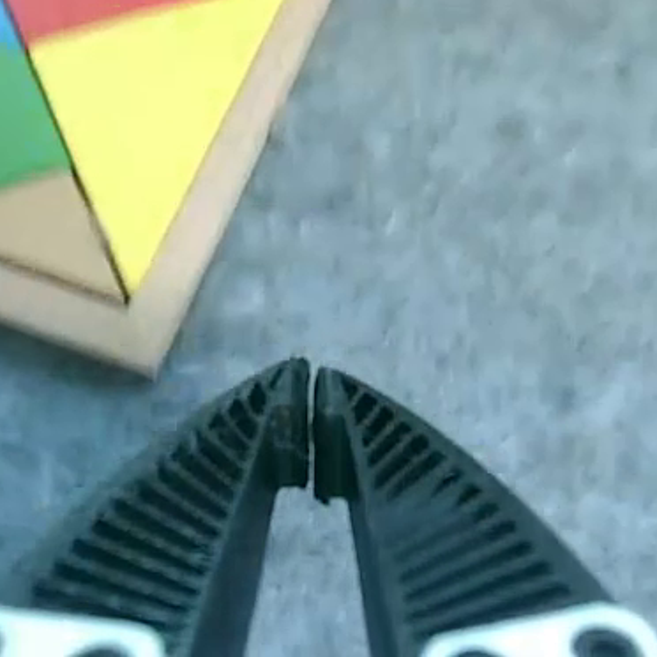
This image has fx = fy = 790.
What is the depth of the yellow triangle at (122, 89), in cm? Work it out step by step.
True span ≈ 4.7 cm
Opposite edges: (35, 45), (213, 136)
Apparent span = sqrt((213 - 35)^2 + (136 - 45)^2) = 200 px
Distance from the camera = focal length * true span / apparent span = 790 * 4.7 / 200 = 18.6 cm
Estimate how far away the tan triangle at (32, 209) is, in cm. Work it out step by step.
True span ≈ 2.0 cm
Opposite edges: (14, 262), (45, 176)
Apparent span = sqrt((45 - 14)^2 + (262 - 176)^2) = 91 px
Distance from the camera = focal length * true span / apparent span = 790 * 2.0 / 91 = 17.4 cm
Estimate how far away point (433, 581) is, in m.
0.08
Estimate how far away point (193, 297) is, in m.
0.18
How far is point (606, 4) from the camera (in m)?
0.24
